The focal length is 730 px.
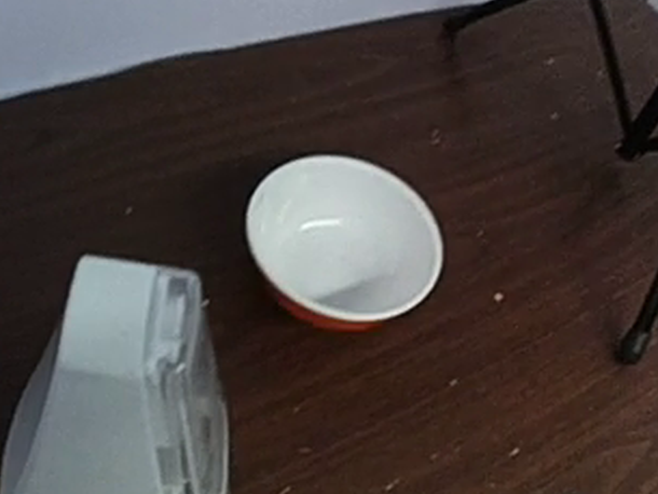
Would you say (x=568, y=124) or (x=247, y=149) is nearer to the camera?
(x=247, y=149)

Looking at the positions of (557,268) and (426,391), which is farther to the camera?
(557,268)

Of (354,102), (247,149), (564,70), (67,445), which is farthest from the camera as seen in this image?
(564,70)

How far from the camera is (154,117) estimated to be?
51.7cm

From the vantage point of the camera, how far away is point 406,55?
24.99 inches

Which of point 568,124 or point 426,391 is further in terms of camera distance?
point 568,124

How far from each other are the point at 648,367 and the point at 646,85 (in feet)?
1.16

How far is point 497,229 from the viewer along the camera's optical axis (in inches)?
21.00

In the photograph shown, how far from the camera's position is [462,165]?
565 mm

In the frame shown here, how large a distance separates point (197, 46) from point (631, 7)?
55.9 centimetres

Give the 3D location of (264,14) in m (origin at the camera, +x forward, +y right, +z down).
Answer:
(0.586, -0.052, -0.196)

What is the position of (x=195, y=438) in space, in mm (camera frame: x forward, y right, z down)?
(237, -44, 65)

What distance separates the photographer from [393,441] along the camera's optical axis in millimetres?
413

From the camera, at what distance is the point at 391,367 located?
0.44m

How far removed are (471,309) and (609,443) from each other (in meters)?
0.13

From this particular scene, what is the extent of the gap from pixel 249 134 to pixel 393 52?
182mm

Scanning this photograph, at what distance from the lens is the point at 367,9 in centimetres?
65.1

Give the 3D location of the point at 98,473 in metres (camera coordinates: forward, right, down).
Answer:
(0.229, -0.076, 0.078)

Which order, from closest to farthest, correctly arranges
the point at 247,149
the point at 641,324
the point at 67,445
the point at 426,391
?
the point at 67,445
the point at 426,391
the point at 641,324
the point at 247,149

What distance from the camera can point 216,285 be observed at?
17.53 inches

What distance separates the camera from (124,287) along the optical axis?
0.20 metres

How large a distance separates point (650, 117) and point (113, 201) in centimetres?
43.3

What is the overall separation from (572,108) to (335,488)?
1.415 ft
